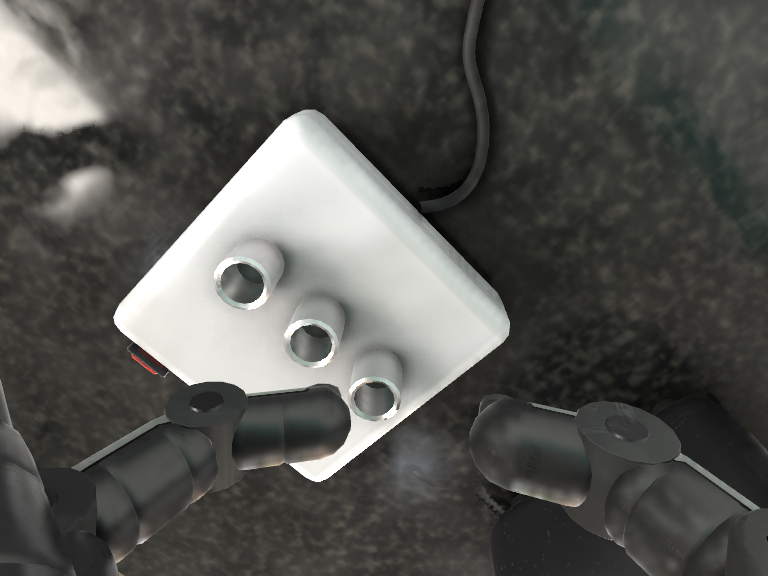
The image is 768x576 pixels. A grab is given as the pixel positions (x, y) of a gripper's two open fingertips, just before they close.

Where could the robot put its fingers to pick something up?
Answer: [[192, 265], [318, 266]]

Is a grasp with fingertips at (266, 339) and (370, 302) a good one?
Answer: Yes

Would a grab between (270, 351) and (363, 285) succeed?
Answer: Yes

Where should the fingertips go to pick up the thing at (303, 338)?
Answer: [[299, 377], [335, 263]]

